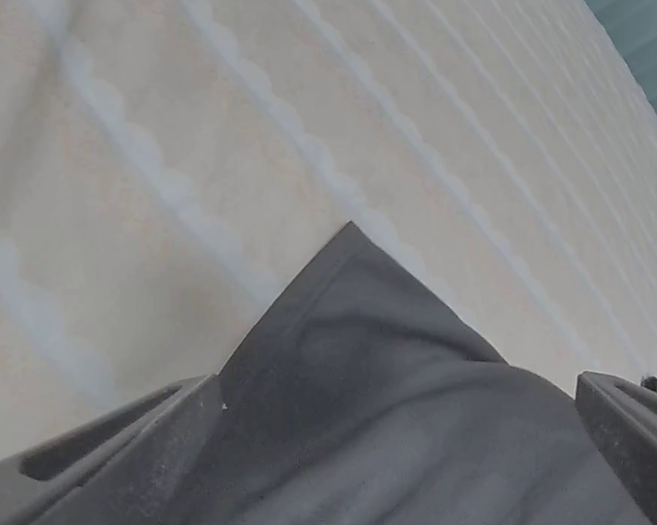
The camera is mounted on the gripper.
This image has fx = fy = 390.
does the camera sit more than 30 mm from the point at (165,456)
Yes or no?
Yes
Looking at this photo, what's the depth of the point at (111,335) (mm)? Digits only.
151
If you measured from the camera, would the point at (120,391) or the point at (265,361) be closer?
point at (120,391)
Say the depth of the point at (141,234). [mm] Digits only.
164
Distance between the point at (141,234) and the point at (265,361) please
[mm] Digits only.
77
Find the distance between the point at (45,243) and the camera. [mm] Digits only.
144
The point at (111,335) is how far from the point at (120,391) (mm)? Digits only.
22
